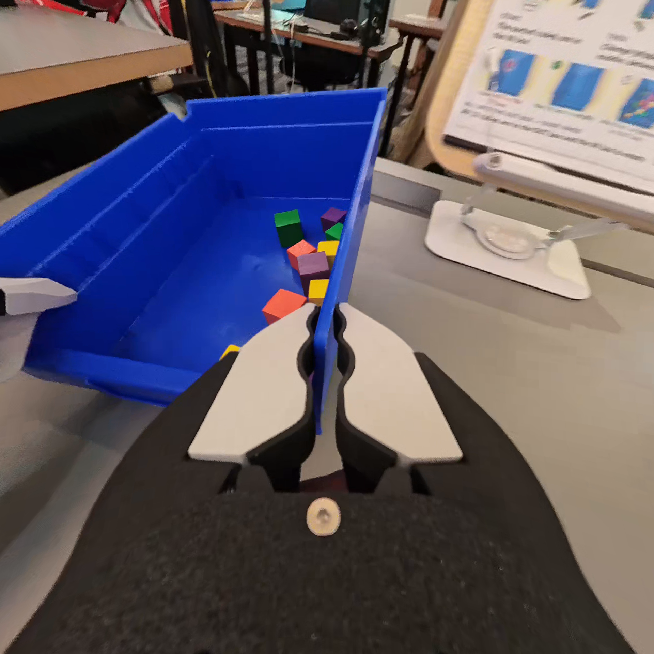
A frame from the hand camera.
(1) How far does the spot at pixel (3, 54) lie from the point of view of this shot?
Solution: 14.8 in
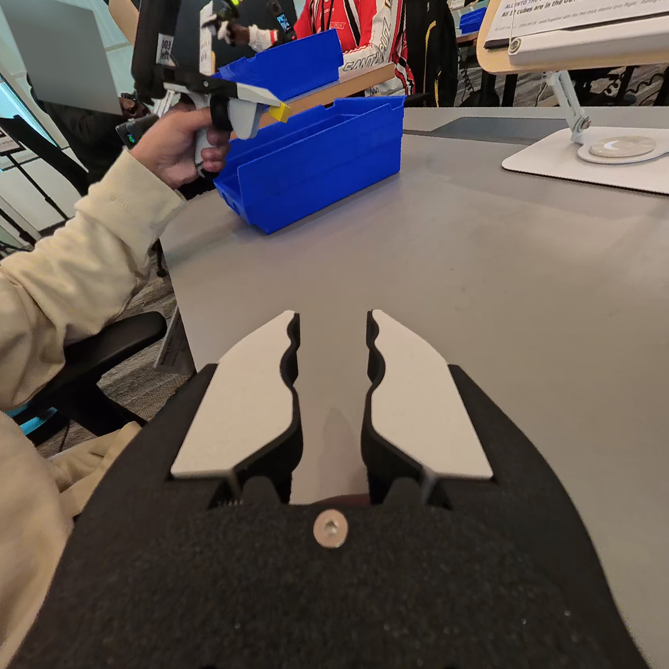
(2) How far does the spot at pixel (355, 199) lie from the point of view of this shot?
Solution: 18.2 in
